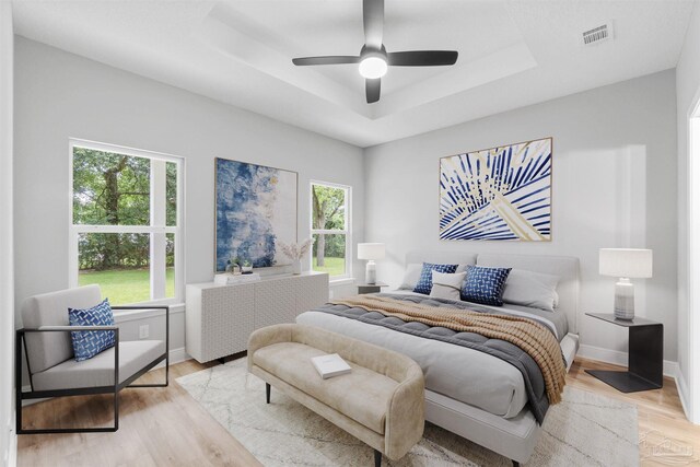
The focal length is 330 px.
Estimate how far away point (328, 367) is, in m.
2.158
